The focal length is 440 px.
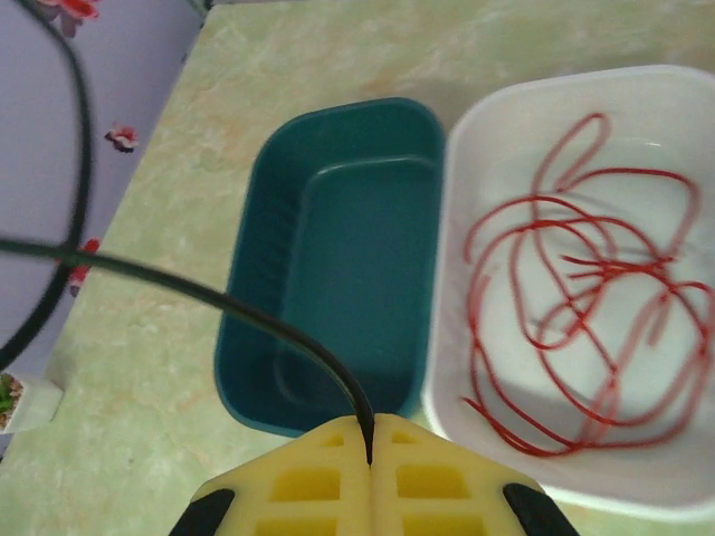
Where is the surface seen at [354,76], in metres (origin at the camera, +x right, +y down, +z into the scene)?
(-0.006, -0.192, 0.433)

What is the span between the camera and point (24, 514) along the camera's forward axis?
0.447 meters

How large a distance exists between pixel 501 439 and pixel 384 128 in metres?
0.243

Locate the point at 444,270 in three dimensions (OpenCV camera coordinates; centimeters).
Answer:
(5.2, 0.1, 27.3)

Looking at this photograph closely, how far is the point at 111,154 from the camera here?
58.1 cm

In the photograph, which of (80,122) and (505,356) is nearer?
(505,356)

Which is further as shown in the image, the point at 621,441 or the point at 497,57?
the point at 497,57

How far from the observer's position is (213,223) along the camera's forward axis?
0.454 meters

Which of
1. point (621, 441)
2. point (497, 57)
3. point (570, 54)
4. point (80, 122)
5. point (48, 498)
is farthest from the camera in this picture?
point (80, 122)

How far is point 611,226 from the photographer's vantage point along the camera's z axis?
29.5cm

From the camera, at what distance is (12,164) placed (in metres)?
0.491

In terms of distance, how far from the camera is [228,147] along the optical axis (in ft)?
1.569

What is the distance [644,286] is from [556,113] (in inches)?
5.07

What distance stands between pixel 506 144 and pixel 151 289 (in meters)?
0.380

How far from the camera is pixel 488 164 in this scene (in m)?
0.331

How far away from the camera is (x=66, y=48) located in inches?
19.88

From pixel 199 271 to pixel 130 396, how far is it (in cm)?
14.3
